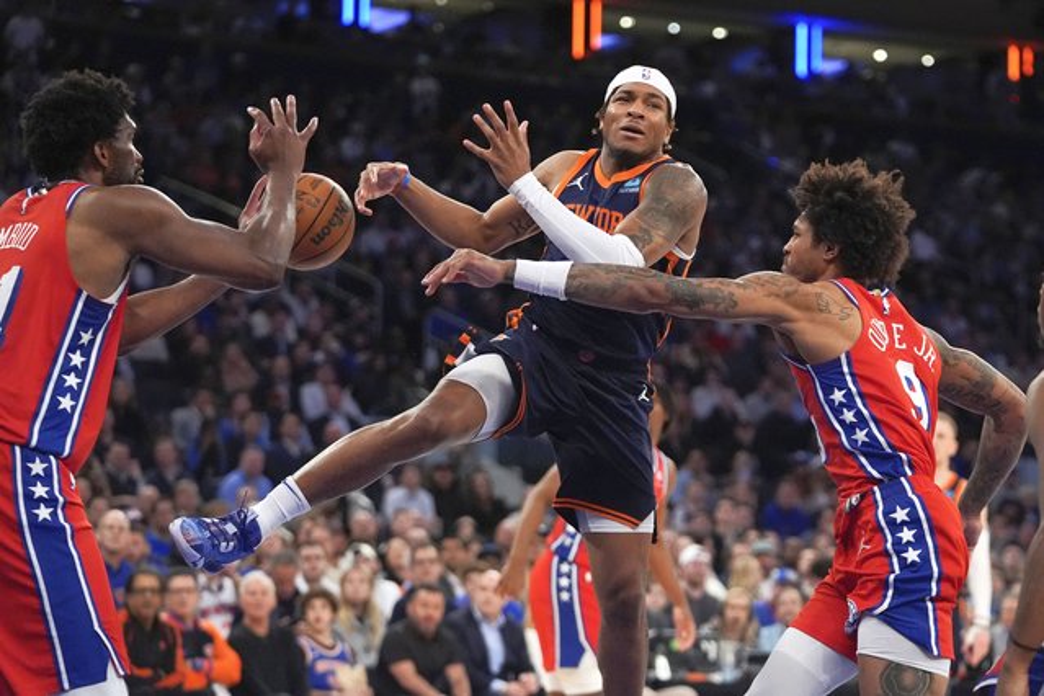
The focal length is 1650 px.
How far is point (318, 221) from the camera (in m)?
5.82
